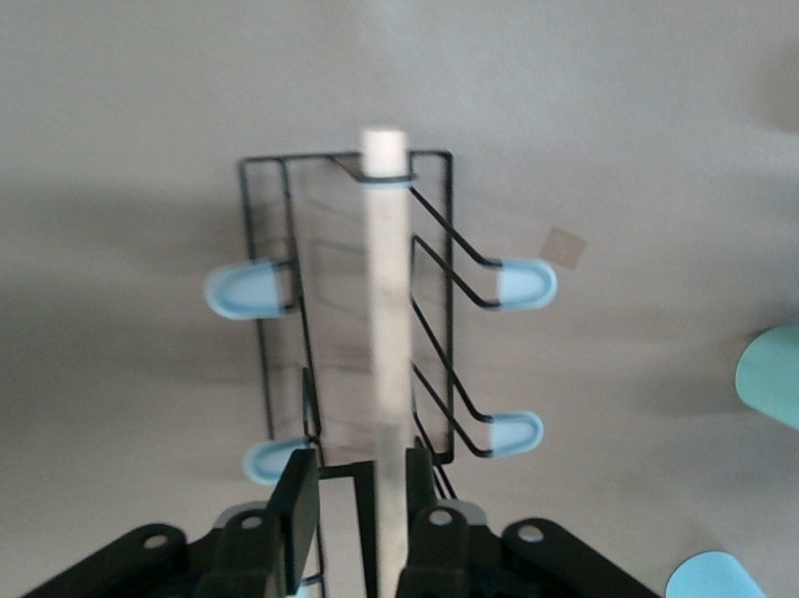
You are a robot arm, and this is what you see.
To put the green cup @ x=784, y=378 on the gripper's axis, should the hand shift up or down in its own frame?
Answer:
Down.
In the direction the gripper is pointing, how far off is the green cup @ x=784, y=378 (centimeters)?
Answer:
22.2 centimeters.
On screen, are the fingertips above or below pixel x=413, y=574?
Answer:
Above.
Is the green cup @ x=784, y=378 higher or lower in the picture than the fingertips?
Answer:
Higher.
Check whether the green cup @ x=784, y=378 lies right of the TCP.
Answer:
Yep.
